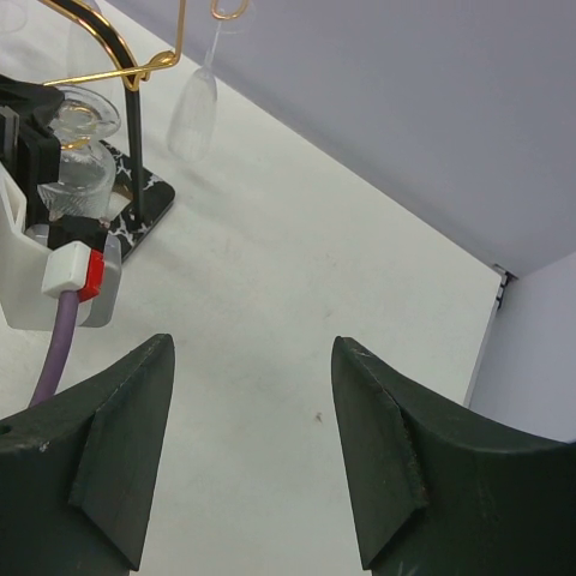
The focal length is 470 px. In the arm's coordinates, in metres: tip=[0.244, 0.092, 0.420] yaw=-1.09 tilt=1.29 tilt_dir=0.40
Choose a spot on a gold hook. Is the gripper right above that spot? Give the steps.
Gold hook: pixel (228, 17)
Going straight down, the gripper lands at: (147, 449)
Offset right in the image ≈ 0.014 m
Offset up in the image ≈ 0.341 m
Image right, in the arm's axes = (cos(yaw), sin(yaw)) = (cos(-1.09), sin(-1.09)) = (0.462, -0.887)
Image up, in the arm's axes = (-sin(yaw), cos(yaw)) = (0.887, 0.462)
Move = offset right * image right + offset up * image up = 0.014 * (0.462, -0.887) + 0.341 * (0.887, 0.462) = (0.309, 0.145) m
New position = tip + move = (0.244, 0.092) + (0.309, 0.145) = (0.553, 0.237) m
Length of the move = sqrt(0.309^2 + 0.145^2) = 0.341 m
Lined up (within 0.02 m)? 0.341 >= 0.02, so no
